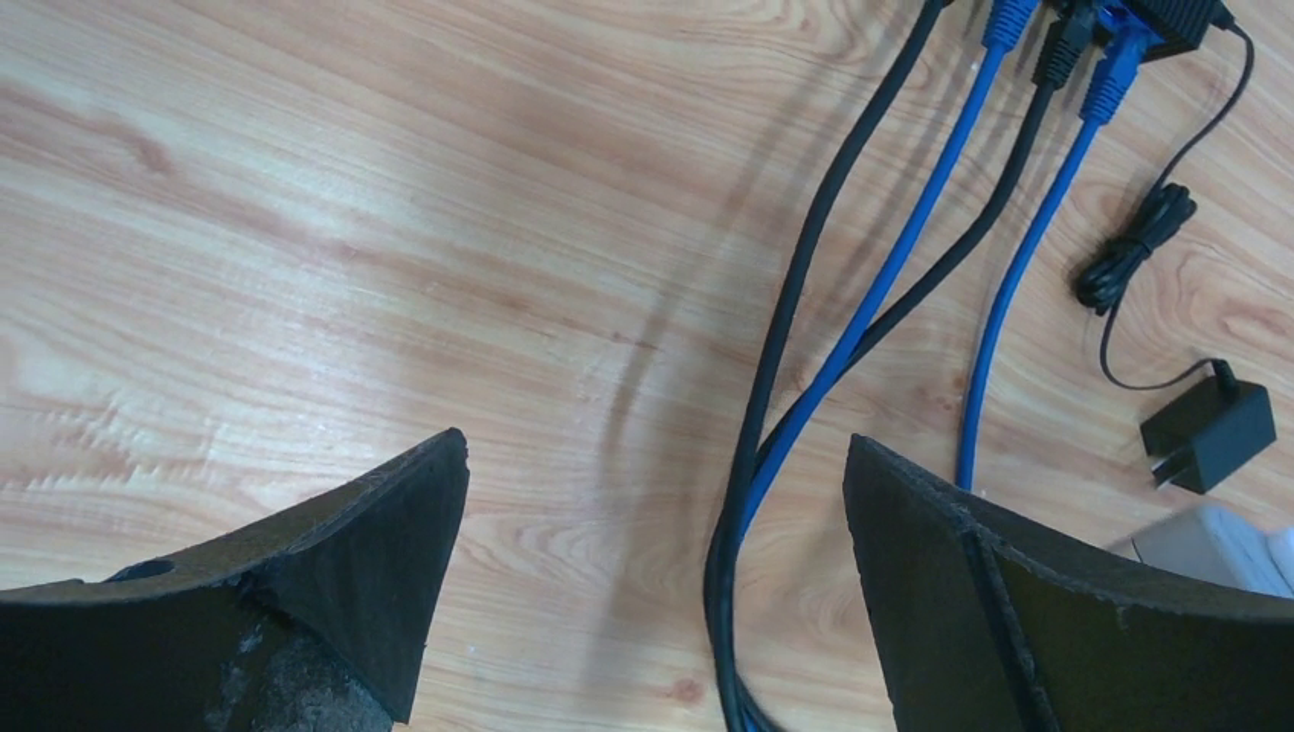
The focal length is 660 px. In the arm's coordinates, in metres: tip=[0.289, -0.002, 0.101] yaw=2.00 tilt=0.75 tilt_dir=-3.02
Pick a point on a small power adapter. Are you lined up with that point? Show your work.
Small power adapter: at (1213, 435)
Where the gripper would land if lowered straight down: (582, 373)
Gap right in the picture ≈ 0.289 m
Gap up in the picture ≈ -0.036 m
Picture right, in the arm's axes = (cos(yaw), sin(yaw)) = (cos(2.00), sin(2.00)) = (-0.416, 0.909)
Picture up, in the arm's axes = (-sin(yaw), cos(yaw)) = (-0.909, -0.416)
Move = gap right * picture right + gap up * picture up = 0.289 * (-0.416, 0.909) + (-0.036) * (-0.909, -0.416) = (-0.087, 0.278) m
Goal = tip + move = (0.289, -0.002) + (-0.087, 0.278) = (0.202, 0.276) m
Length of the move = sqrt((-0.087)^2 + 0.278^2) = 0.291 m
Lined up (within 0.02 m)? 0.291 >= 0.02, so no
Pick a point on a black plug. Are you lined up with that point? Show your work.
Black plug: at (1064, 46)
Where the gripper would land if lowered straight down: (582, 373)
Gap right in the picture ≈ 0.178 m
Gap up in the picture ≈ 0.121 m
Picture right, in the arm's axes = (cos(yaw), sin(yaw)) = (cos(2.00), sin(2.00)) = (-0.416, 0.909)
Picture up, in the arm's axes = (-sin(yaw), cos(yaw)) = (-0.909, -0.416)
Move = gap right * picture right + gap up * picture up = 0.178 * (-0.416, 0.909) + 0.121 * (-0.909, -0.416) = (-0.184, 0.111) m
Goal = tip + move = (0.289, -0.002) + (-0.184, 0.111) = (0.105, 0.109) m
Length of the move = sqrt((-0.184)^2 + 0.111^2) = 0.215 m
Lined up (within 0.02 m)? 0.215 >= 0.02, so no
